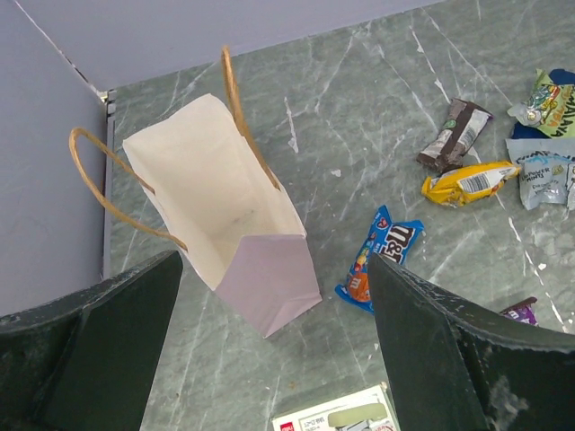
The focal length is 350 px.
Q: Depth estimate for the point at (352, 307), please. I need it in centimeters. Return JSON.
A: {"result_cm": 40.0}
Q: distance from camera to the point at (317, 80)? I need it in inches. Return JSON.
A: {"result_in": 21.4}
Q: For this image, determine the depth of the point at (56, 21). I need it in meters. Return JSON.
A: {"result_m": 0.499}
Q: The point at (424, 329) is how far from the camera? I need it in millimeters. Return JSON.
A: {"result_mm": 88}
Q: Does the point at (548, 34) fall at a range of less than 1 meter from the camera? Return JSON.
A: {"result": true}
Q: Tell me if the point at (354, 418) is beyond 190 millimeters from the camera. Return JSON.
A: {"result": true}
